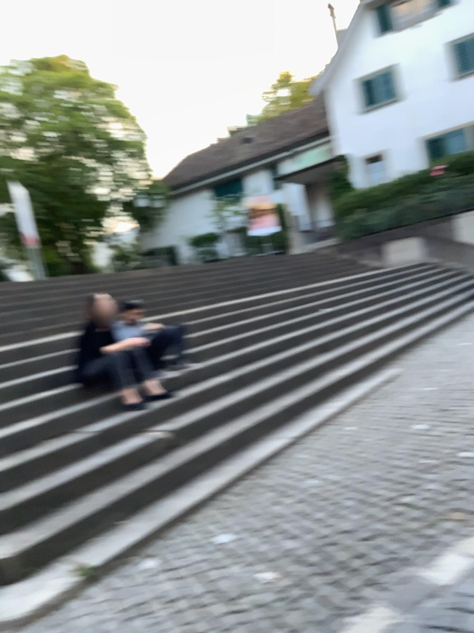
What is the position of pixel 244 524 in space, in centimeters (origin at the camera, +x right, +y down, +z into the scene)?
(5, 127, 314)

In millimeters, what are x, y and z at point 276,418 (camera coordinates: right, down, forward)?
(376, 999, 4910)

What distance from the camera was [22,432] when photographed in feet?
13.3

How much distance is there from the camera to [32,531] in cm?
300

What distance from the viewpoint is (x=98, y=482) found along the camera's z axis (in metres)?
3.61

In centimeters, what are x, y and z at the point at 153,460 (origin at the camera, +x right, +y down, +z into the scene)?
(-62, 113, 401)

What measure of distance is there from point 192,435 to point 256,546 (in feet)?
5.66

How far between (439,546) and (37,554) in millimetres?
2105

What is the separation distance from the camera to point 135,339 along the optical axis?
4.89 meters

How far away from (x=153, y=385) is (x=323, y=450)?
1.72 m

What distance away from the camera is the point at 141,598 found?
2.58 meters

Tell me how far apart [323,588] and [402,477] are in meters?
1.23

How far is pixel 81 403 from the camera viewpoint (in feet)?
15.2

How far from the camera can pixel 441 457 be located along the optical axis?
11.8 ft

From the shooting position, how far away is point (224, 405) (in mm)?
4984

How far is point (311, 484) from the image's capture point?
3537mm

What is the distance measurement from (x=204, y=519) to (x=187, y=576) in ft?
1.96
